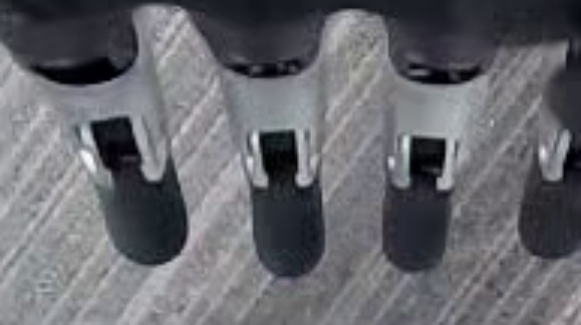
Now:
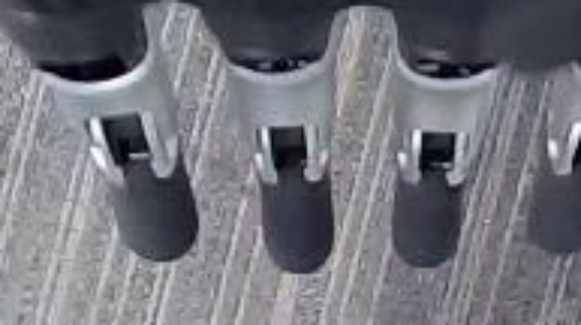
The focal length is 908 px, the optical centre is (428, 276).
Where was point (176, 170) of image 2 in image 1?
on the gripper
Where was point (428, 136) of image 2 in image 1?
on the gripper
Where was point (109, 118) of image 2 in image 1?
on the gripper
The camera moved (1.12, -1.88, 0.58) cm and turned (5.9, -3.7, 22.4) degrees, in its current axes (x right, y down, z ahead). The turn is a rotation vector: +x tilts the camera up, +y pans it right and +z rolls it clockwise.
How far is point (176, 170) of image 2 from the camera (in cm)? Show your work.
Same point in image 1: it moves with the camera, so can't triangulate
Depth ≈ 17.0 cm
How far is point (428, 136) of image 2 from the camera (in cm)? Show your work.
Same point in image 1: it moves with the camera, so can't triangulate
Depth ≈ 19.0 cm
